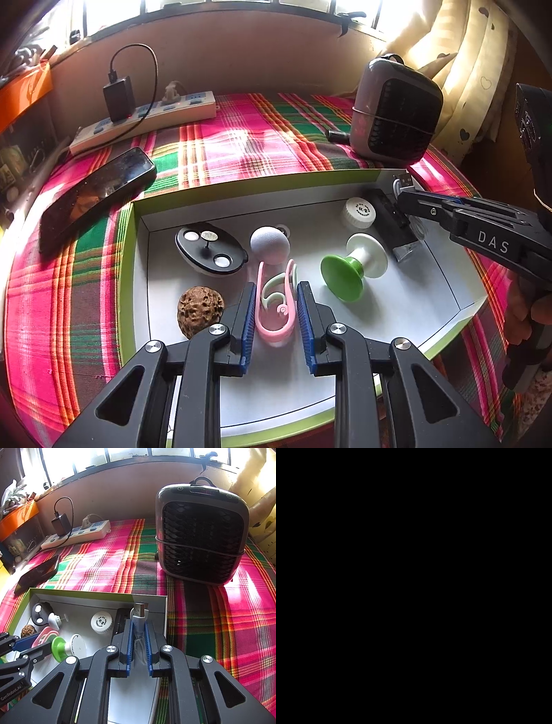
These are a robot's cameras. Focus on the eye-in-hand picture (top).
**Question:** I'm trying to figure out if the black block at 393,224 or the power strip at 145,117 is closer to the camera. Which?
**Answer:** In the depth comparison of the black block at 393,224 and the power strip at 145,117, the closer one is the black block.

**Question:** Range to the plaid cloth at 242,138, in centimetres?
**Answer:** Relative to the camera, the plaid cloth at 242,138 sits at a depth of 24 centimetres.

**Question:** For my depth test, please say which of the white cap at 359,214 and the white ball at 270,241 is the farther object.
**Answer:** Ranking the white cap at 359,214 and the white ball at 270,241 by depth, the farther comes out as the white cap.

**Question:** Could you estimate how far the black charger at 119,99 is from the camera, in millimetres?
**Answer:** From the viewpoint of this photo, the black charger at 119,99 is 200 millimetres away.

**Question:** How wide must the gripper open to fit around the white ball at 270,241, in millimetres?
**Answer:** The physical width of the white ball at 270,241 comes out to 24 millimetres.

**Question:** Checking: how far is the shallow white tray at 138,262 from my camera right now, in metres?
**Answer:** Relative to the camera, the shallow white tray at 138,262 sits at a depth of 0.12 metres.

